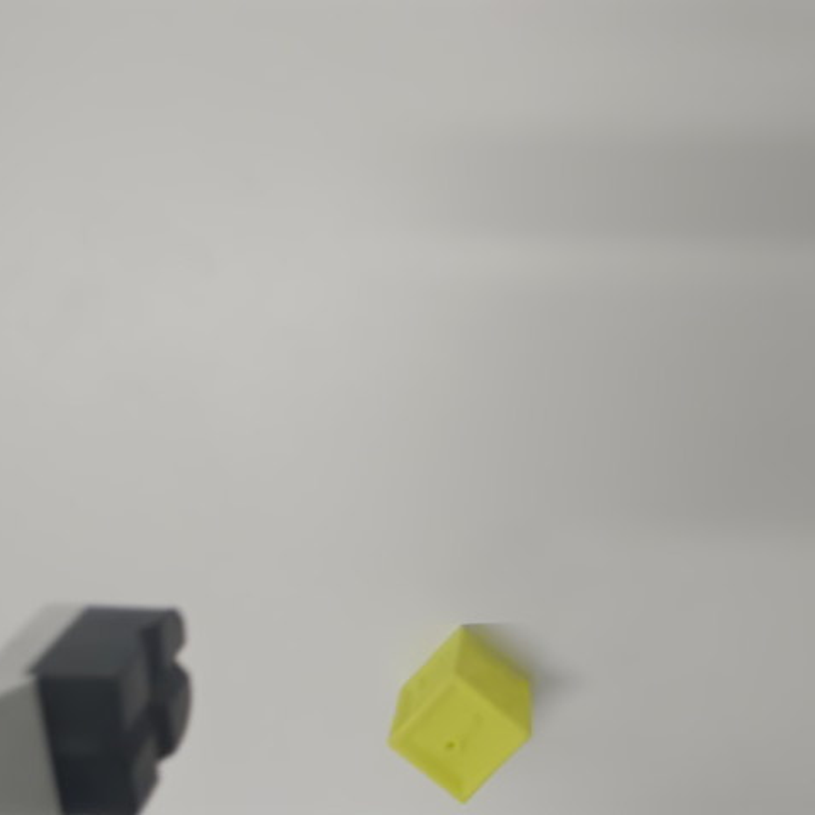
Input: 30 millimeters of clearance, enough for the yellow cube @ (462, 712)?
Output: No
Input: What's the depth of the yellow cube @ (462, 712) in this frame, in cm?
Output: Approximately 45.1 centimeters.
